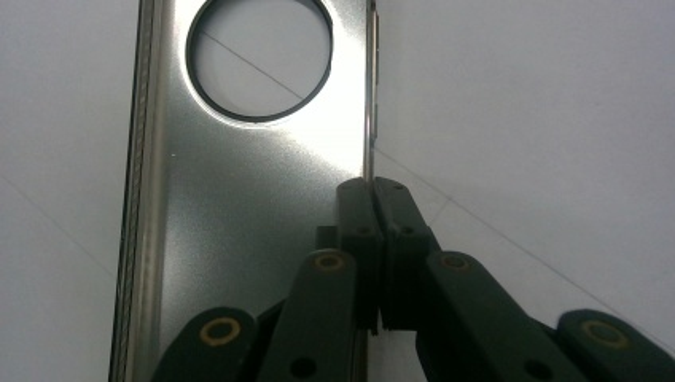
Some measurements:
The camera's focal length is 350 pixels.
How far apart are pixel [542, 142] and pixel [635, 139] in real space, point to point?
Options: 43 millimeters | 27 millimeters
27 millimeters
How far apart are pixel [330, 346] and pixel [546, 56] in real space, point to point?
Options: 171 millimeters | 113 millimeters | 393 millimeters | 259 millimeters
113 millimeters
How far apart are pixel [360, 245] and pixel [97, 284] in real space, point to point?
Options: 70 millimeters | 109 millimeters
109 millimeters
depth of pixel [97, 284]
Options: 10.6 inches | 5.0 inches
5.0 inches
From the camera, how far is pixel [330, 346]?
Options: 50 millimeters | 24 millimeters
50 millimeters
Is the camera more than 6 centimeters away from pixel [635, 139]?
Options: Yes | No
Yes
